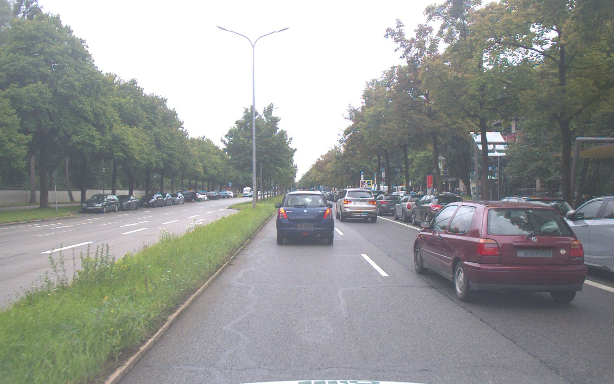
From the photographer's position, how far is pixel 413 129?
31.9 m

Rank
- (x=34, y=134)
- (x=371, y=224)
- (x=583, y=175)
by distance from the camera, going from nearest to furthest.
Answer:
(x=371, y=224) → (x=583, y=175) → (x=34, y=134)

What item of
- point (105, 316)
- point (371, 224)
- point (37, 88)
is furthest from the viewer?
point (37, 88)

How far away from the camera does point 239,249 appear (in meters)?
12.4

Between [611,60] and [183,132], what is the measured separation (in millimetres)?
69261

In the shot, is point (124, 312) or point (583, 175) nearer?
point (124, 312)

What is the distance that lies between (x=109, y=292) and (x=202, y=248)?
3.66 metres

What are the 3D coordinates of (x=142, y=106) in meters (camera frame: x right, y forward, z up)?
(-19.89, 60.70, 9.24)

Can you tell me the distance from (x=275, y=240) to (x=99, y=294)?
399 inches

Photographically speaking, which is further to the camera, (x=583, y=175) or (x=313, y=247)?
(x=583, y=175)

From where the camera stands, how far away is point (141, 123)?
56.4 metres

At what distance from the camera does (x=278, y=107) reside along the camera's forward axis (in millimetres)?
58075

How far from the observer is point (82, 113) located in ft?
124

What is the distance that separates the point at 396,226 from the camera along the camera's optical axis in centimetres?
2326

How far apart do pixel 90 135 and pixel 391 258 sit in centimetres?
3249

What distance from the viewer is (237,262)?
1101 cm

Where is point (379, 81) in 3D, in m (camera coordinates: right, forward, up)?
(5.08, 38.98, 7.72)

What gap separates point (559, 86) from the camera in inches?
664

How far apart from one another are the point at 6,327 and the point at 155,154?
178 feet

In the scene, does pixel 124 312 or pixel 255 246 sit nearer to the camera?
pixel 124 312

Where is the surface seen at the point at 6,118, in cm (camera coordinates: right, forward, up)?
(-1904, 3215, 418)

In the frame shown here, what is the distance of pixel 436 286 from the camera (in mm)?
8600

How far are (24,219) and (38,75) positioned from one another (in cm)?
1192
